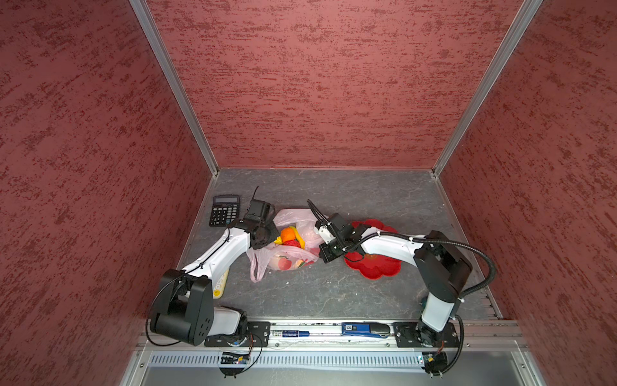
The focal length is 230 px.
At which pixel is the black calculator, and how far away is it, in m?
(225, 209), 1.042 m
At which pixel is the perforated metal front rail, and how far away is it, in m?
(259, 359), 0.715 m
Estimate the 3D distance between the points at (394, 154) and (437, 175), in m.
0.298
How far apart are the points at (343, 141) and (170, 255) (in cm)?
88.4
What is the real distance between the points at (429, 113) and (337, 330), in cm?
94.4
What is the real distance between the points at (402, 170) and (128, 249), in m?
1.191
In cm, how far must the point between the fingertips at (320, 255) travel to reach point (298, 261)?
8.6
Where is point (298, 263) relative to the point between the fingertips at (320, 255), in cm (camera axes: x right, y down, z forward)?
-8.3, 2.8, -1.2
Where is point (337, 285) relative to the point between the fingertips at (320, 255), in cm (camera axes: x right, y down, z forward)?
6.5, 10.1, -3.6
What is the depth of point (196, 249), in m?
0.952
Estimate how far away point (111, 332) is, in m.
0.644
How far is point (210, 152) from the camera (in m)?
1.188
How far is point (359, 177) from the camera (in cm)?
121.1
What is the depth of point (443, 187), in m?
1.230
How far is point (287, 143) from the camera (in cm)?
114.1
